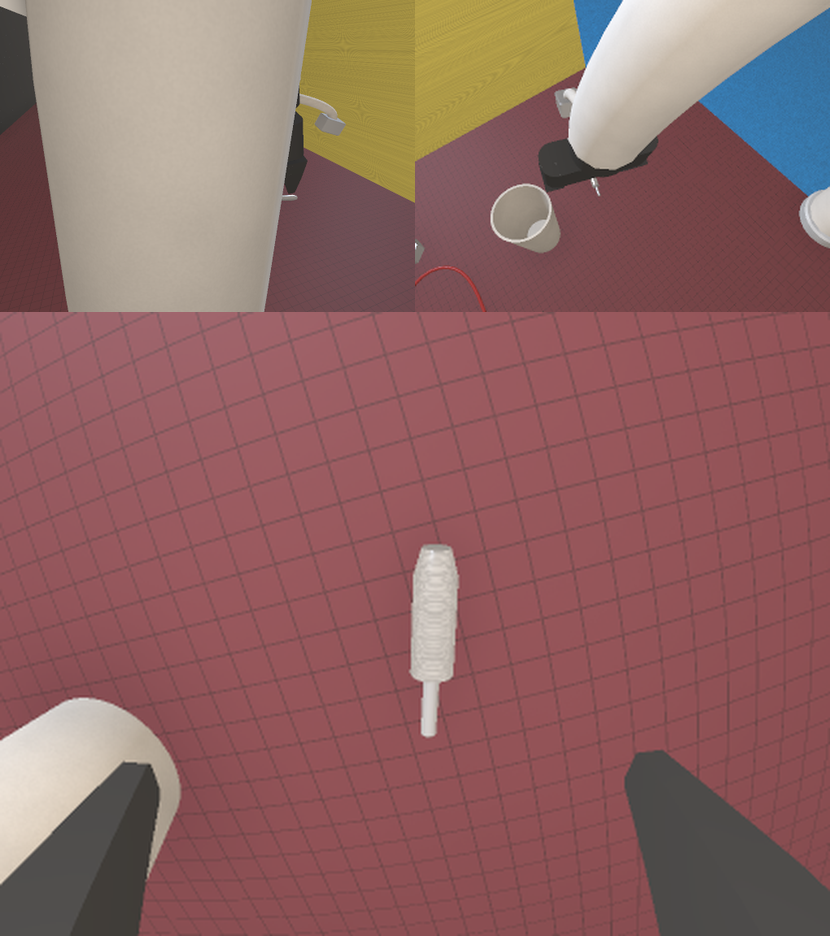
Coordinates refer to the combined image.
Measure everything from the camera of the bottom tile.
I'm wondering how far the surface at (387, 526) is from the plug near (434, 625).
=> Roughly 2.6 cm.
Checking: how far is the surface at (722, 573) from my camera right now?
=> Roughly 13.8 cm.
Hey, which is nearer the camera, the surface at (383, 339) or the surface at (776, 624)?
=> The surface at (383, 339).
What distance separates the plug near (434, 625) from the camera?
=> Roughly 13.4 cm.
